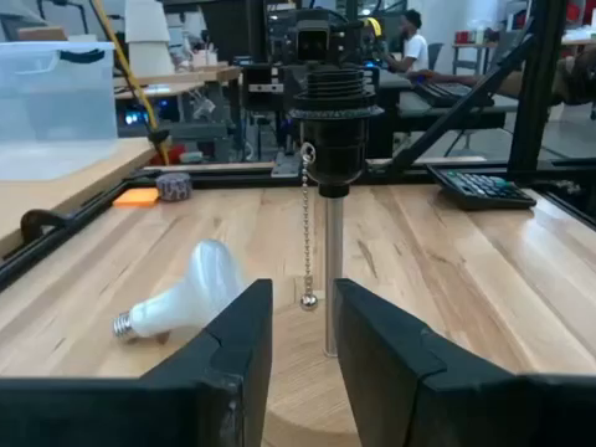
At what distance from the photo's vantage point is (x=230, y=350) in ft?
0.213

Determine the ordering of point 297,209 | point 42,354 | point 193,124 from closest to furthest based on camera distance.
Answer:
point 42,354, point 297,209, point 193,124

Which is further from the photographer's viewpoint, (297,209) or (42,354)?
(297,209)

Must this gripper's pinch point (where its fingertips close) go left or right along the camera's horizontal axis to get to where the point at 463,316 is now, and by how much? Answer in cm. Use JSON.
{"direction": "right", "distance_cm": 15.6}

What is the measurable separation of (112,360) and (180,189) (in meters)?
0.420

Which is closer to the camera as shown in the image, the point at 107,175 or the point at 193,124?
the point at 107,175

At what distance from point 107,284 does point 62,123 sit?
576 millimetres

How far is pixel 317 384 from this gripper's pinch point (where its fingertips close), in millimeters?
236

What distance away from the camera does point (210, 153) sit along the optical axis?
2939 millimetres

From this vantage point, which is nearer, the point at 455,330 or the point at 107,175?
the point at 455,330

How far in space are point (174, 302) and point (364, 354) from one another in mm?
295

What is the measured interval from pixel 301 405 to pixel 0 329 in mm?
323

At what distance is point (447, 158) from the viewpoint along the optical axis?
0.859 metres

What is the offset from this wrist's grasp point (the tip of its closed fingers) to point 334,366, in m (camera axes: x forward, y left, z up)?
(0.229, -0.028, -0.100)

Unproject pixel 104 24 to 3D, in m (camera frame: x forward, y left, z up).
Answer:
(1.001, 0.498, 0.514)

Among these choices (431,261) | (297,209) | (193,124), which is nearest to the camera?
(431,261)

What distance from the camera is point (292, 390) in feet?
1.031

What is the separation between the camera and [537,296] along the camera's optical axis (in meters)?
0.422

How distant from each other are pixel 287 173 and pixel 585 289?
50.2cm

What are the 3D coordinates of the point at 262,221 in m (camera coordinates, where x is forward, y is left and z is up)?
(0.622, 0.056, 0.003)

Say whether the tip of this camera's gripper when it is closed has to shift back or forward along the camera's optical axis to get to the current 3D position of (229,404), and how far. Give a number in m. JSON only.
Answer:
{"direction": "back", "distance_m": 0.060}

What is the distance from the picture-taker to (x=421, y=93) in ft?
4.291

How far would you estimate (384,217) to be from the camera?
2.032ft

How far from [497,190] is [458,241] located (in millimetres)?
171

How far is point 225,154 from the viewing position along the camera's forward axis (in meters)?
2.833

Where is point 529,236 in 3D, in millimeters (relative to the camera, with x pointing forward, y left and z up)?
(546, -303, -17)

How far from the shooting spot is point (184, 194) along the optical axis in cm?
72.8
